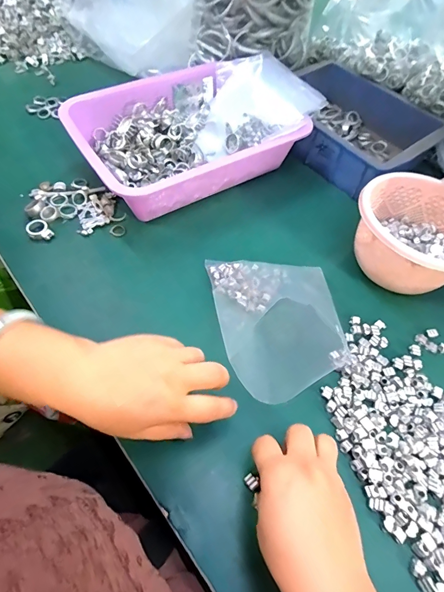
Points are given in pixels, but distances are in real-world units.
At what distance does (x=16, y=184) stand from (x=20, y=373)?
0.362m

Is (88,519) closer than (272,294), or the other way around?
(88,519)

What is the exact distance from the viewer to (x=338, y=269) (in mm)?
460

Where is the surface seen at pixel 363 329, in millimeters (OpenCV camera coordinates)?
(159, 37, 410)

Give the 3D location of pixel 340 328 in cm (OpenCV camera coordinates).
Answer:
(13.4, 3.7, 41.0)

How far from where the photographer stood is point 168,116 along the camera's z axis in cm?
54.2

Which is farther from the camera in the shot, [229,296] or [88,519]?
[229,296]

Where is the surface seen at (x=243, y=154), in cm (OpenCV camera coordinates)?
(2.7, -18.2, 46.0)

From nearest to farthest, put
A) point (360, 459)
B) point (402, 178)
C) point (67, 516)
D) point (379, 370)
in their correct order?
point (67, 516) < point (360, 459) < point (379, 370) < point (402, 178)

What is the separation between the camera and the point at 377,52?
1.956 feet

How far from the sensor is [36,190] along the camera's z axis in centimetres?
49.0

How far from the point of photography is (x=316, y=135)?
1.720 ft

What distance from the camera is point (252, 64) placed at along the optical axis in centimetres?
54.4

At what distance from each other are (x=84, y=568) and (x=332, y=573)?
0.485 ft

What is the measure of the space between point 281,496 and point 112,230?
14.26 inches

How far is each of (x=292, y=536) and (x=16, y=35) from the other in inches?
35.84

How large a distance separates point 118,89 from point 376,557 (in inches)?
24.40

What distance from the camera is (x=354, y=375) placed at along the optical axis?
1.238 ft

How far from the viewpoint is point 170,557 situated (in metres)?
0.315

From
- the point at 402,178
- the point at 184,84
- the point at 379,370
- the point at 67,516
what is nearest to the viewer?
the point at 67,516

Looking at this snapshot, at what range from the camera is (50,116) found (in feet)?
1.939

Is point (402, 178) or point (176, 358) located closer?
point (176, 358)

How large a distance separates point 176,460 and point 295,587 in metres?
0.133
